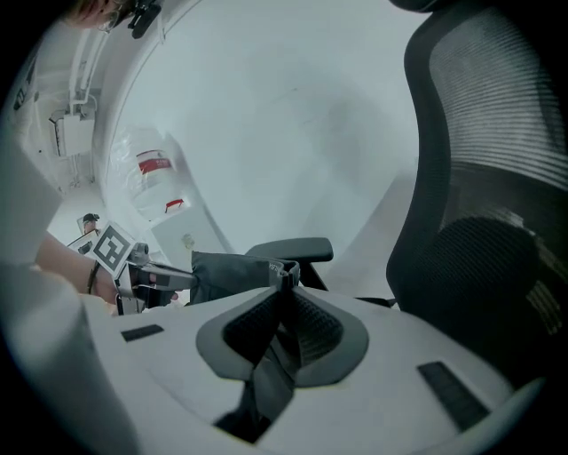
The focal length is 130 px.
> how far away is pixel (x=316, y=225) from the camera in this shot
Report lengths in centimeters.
51.7
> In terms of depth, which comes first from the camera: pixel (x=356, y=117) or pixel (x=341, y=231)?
pixel (x=356, y=117)
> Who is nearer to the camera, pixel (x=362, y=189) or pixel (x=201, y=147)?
pixel (x=362, y=189)
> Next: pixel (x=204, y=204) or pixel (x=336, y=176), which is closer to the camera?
pixel (x=336, y=176)
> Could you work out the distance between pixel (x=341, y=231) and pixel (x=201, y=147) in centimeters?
71.0
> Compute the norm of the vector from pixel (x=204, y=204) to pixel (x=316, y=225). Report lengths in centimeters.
56.9
